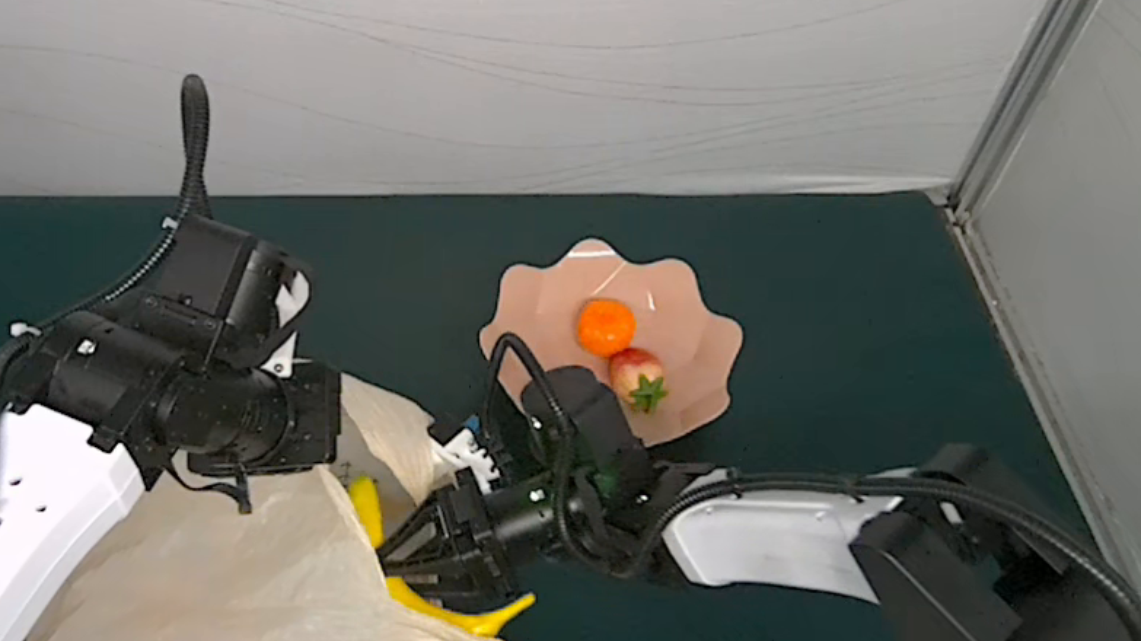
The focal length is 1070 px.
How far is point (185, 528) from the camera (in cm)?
79.3
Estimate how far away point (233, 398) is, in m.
0.602
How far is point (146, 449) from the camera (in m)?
0.497
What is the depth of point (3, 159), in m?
1.241
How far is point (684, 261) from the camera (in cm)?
110.1
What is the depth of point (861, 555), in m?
0.528
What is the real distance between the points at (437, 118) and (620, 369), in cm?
35.7
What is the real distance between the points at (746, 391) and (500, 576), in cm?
36.4
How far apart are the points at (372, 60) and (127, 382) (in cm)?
68.3
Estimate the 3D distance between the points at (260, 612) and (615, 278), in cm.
55.0
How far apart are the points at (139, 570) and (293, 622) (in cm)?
14.4
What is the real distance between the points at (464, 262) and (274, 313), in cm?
49.5
